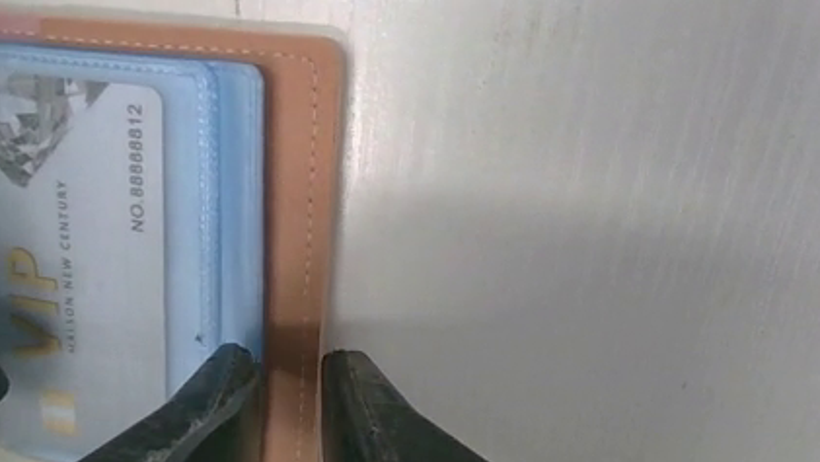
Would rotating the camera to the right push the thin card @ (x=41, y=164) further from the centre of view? Yes
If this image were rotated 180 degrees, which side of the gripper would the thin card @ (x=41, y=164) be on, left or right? Right
